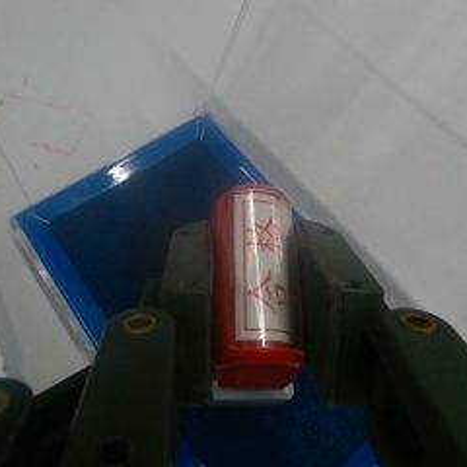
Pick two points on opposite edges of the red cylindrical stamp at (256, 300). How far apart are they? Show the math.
True size ≈ 4.5 cm
Edge pixels: (254, 185), (259, 387)
Apparent size = √((259 − 254)² + (387 − 185)²) = 202 px
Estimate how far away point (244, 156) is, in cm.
15.9
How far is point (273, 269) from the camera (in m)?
0.090
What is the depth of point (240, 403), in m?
0.120
